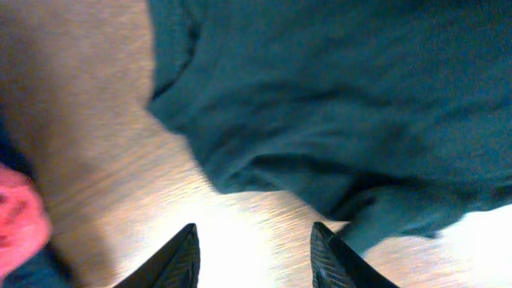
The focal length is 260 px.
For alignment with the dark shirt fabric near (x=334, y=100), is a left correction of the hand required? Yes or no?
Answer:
No
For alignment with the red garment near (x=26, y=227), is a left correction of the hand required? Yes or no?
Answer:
Yes
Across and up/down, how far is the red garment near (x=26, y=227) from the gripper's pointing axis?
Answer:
Left by 172 millimeters, down by 68 millimeters
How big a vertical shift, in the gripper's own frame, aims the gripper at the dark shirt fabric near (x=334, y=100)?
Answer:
Up by 22 millimeters
